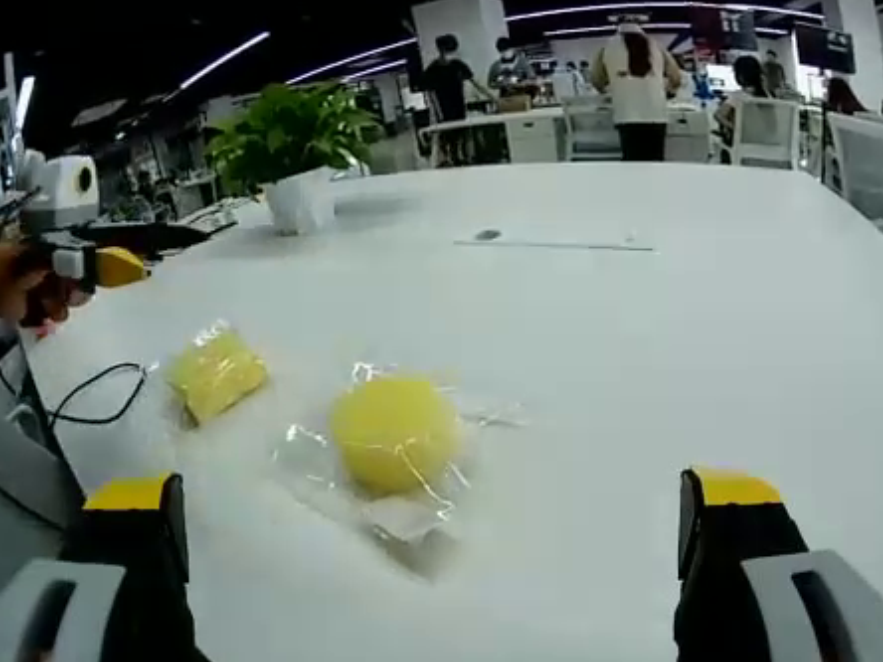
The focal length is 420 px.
The real-world width of the bagged yellow ball is close to 0.08m.
The white table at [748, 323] lies at roughly 0.31m from the camera.
Seen from the camera, the bagged yellow ball lies at a depth of 0.24m.
